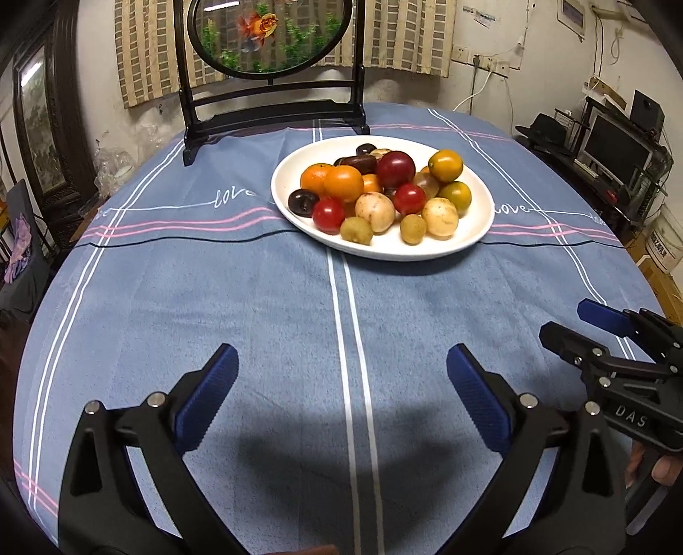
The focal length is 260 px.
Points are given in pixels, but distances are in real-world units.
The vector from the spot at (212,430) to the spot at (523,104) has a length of 65.3 inches.
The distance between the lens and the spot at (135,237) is 9.7 inches.
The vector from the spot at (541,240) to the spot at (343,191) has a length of 10.1 inches.
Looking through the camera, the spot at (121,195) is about 11.9 inches away.
